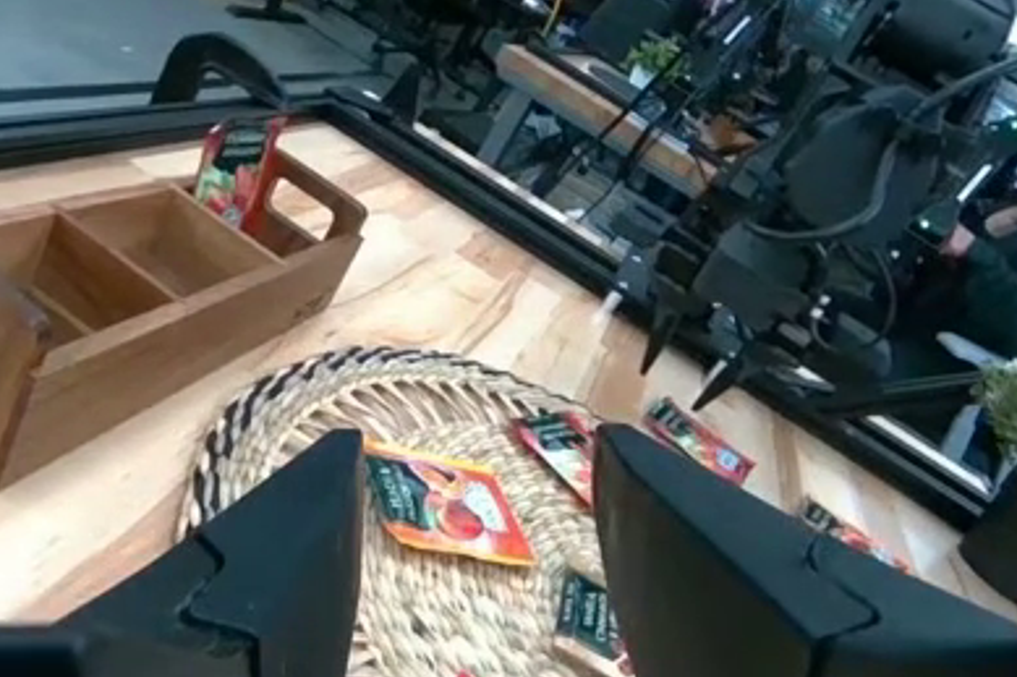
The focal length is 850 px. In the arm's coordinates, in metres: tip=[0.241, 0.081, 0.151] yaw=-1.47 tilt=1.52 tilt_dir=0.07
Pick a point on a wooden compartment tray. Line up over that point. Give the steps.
Wooden compartment tray: pixel (32, 322)
Going straight down, the gripper lands: below the picture
Offset right in the picture ≈ -0.090 m
Offset up in the picture ≈ 0.141 m
Picture right, in the arm's axes = (cos(yaw), sin(yaw)) = (cos(-1.47), sin(-1.47)) = (0.101, -0.995)
Picture up, in the arm's axes = (-sin(yaw), cos(yaw)) = (0.995, 0.101)
Move = offset right · picture right + offset up · picture up = -0.090 · (0.101, -0.995) + 0.141 · (0.995, 0.101) = (0.131, 0.104) m
Goal = tip + move = (0.241, 0.081) + (0.131, 0.104) = (0.372, 0.185) m
Length of the move = √(0.131² + 0.104²) = 0.167 m
Lined up already (within 0.02 m)? 0.167 ≥ 0.02, so no
